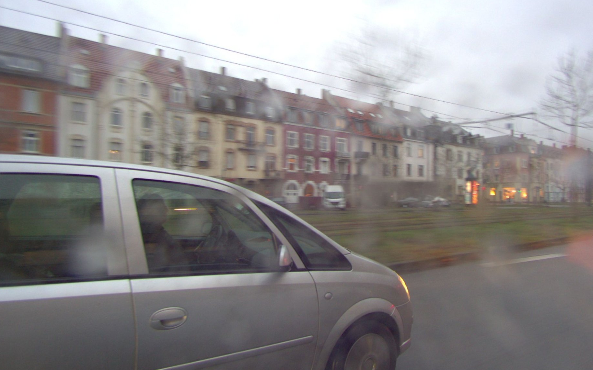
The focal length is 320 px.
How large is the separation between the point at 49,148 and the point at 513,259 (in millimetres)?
35991

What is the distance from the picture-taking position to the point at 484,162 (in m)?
31.2

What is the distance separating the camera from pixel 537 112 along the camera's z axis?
51.3 ft

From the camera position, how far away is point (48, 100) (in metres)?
29.8

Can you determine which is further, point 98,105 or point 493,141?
point 98,105

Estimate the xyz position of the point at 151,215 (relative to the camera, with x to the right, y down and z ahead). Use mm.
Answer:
(-736, 150, 1628)

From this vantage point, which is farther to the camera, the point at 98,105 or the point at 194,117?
the point at 194,117

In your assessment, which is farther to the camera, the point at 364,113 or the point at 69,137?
the point at 69,137

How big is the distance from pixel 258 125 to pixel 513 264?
36.6 m

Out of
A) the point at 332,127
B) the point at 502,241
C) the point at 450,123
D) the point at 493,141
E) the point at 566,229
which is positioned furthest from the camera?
the point at 332,127

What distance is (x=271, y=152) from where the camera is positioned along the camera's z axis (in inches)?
1656

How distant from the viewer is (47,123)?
97.4ft

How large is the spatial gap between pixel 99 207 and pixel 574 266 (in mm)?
8328

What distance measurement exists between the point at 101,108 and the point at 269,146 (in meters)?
18.7

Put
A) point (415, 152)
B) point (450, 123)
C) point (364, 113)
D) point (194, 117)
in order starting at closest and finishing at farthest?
1. point (364, 113)
2. point (450, 123)
3. point (194, 117)
4. point (415, 152)

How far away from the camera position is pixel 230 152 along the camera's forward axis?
38.9 m

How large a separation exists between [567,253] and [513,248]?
117 centimetres

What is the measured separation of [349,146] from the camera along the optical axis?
162ft

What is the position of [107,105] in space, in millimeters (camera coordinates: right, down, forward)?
(-18866, -7640, 32267)

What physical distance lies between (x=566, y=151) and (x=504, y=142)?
4.88 metres

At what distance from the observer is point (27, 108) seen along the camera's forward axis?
29167mm

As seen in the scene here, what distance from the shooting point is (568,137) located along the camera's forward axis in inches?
593

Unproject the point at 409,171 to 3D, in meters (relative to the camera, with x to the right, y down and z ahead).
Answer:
(20.44, -2.37, 57.19)
